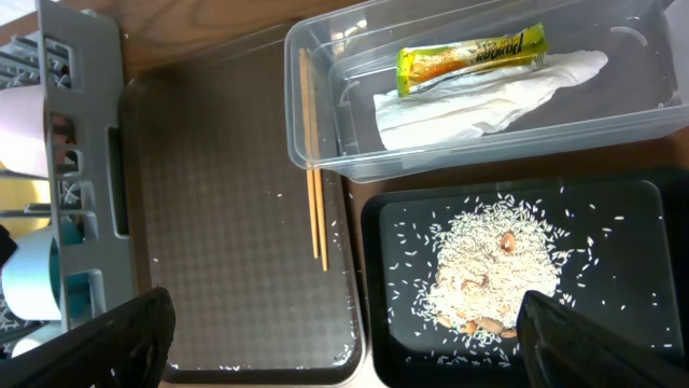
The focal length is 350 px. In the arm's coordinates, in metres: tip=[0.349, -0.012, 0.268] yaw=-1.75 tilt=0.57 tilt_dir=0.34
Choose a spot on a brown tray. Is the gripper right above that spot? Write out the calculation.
Brown tray: pixel (269, 312)
Going straight down, the gripper lands at: (424, 242)
Gap right in the picture ~ -0.177 m
Gap up in the picture ~ -0.086 m
Picture right, in the arm's axes = (cos(yaw), sin(yaw)) = (cos(-1.75), sin(-1.75)) = (-0.178, -0.984)
Picture up, in the arm's axes = (-sin(yaw), cos(yaw)) = (0.984, -0.178)
Move = gap right * picture right + gap up * picture up = -0.177 * (-0.178, -0.984) + (-0.086) * (0.984, -0.178) = (-0.053, 0.189) m
Target = tip + move = (0.349, -0.012) + (-0.053, 0.189) = (0.296, 0.177) m
Length of the move = sqrt((-0.053)**2 + 0.189**2) = 0.196 m
Lined up (within 0.02 m)? 0.196 >= 0.02, so no
